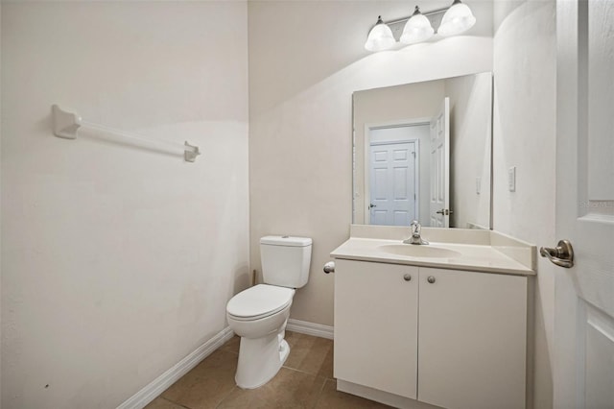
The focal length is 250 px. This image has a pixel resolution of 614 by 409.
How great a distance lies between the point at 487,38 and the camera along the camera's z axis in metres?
1.45

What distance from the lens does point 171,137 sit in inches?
56.2

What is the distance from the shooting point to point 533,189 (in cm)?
98

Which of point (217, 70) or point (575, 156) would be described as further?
point (217, 70)

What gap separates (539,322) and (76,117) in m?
1.96

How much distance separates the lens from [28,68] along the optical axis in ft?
2.88

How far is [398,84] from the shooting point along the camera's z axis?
5.43ft

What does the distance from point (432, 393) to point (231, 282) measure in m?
1.41

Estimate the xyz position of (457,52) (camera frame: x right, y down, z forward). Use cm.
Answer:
(93, -94, 152)

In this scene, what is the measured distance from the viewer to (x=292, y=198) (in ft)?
6.47

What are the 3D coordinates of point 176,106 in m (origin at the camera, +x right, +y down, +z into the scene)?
(-0.77, -0.58, 1.45)

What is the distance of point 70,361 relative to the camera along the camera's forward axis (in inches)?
39.2

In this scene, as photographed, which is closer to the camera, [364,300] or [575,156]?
[575,156]

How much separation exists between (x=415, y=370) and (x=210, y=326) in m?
1.30

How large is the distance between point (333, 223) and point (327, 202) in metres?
0.16

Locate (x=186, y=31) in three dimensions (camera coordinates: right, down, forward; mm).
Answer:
(-741, -1065, 1517)

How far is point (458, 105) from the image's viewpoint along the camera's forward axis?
1.53m

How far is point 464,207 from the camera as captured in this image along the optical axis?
153 cm

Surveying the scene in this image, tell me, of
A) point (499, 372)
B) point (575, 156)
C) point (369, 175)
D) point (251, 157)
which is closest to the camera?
point (575, 156)

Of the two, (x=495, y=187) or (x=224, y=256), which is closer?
(x=495, y=187)

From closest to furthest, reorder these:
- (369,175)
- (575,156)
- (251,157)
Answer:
(575,156) < (369,175) < (251,157)

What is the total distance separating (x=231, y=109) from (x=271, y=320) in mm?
1524

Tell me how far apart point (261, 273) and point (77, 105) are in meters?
1.56
